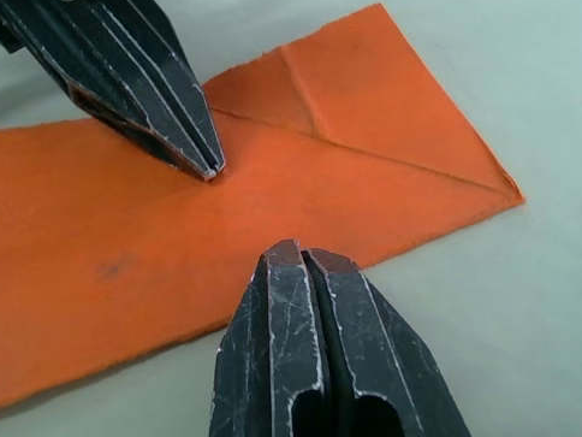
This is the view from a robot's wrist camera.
Prompt: Judge whether the point at column 42, row 3 lies more than 9 inches away from the camera. True or false?
Response: false

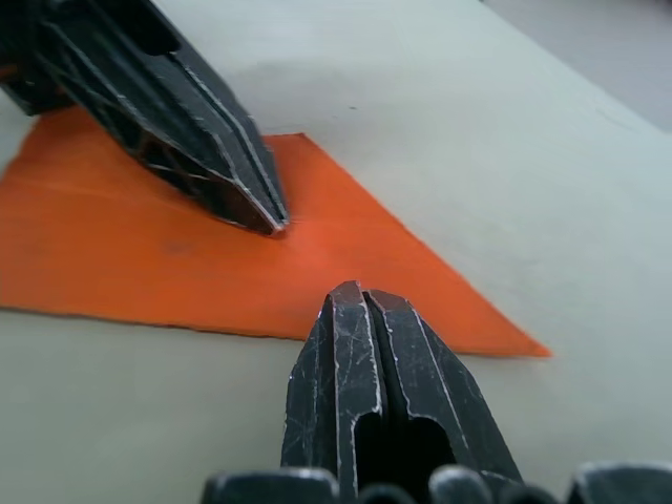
Prompt: Judge whether the point at column 284, row 219 lies more than 6 inches away from the camera. True or false?
Response: false

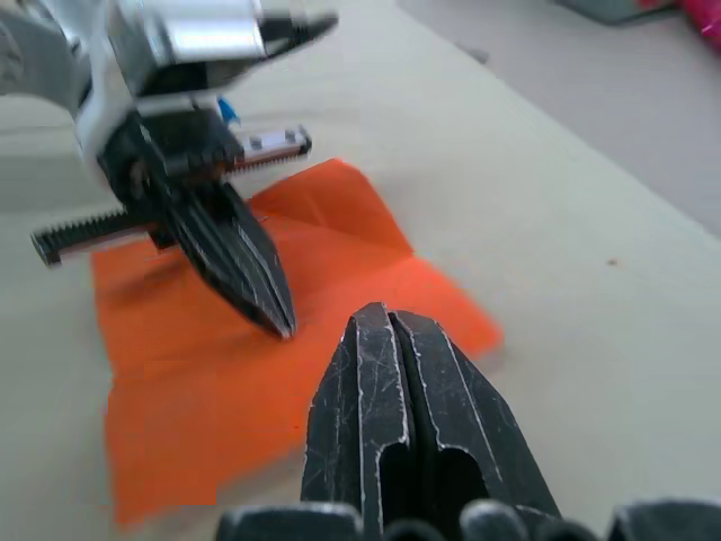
Prompt: Judge whether the point at column 406, row 251 lies more than 20 inches away from the camera. True or false?
Response: false

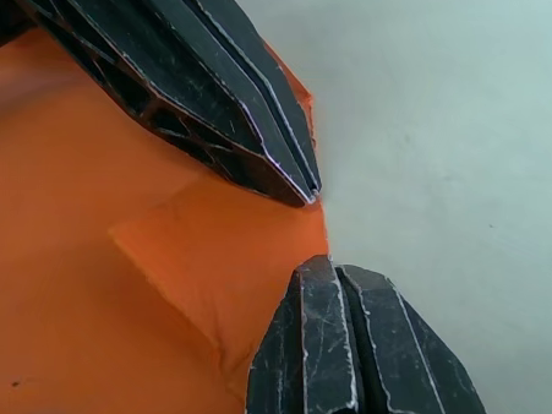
Prompt: Judge whether the point at column 154, row 47 lies more than 6 inches away from the camera. True or false?
Response: false

